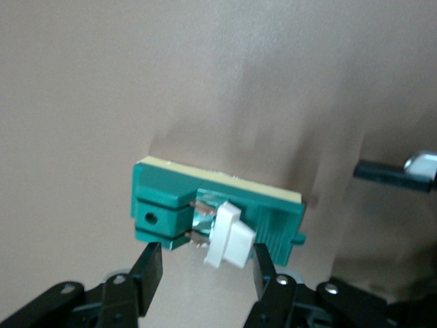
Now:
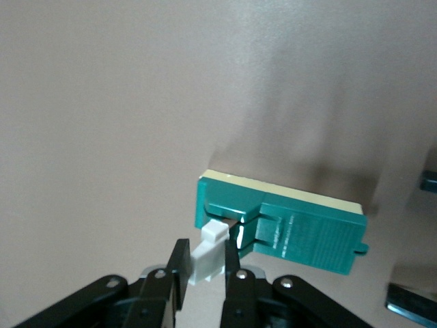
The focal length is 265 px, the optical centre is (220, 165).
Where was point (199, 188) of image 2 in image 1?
[134, 174]
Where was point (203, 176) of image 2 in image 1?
[140, 162]
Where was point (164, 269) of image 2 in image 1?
on the gripper
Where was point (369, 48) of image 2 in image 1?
[306, 32]
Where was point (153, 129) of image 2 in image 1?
[90, 112]
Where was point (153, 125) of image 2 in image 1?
[91, 108]
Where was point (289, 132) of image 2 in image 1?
[230, 117]
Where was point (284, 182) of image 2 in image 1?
[226, 171]
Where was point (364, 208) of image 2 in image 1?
[304, 198]
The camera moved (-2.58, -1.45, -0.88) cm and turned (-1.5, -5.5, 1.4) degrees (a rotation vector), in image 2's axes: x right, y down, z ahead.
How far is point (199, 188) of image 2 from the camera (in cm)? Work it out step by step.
Match in image 1: (134, 174)
Lens distortion: small
With the camera's turn undone = (134, 174) rotated by (1.5, 5.5, -1.4) degrees = (162, 169)
Disparity in x = 162 − 199 = -37 px
Pixels from centre = 162 − 220 = -58 px
Depth = (focal length × move right − pixels from centre × move ahead) / disparity = (265 × (-2.58) − (-58) × (-0.88)) / (-37) = (-683.7 − 51.04) / (-37) = -734.74 / (-37) = 19.9 cm
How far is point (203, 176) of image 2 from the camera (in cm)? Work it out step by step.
Match in image 1: (140, 162)
Lens distortion: small
With the camera's turn undone = (140, 162) rotated by (1.5, 5.5, -1.4) degrees = (167, 157)
Disparity in x = 167 − 203 = -36 px
Pixels from centre = 167 − 220 = -53 px
Depth = (focal length × move right − pixels from centre × move ahead) / disparity = (265 × (-2.58) − (-53) × (-0.88)) / (-36) = (-683.7 − 46.64) / (-36) = -730.34 / (-36) = 20.3 cm
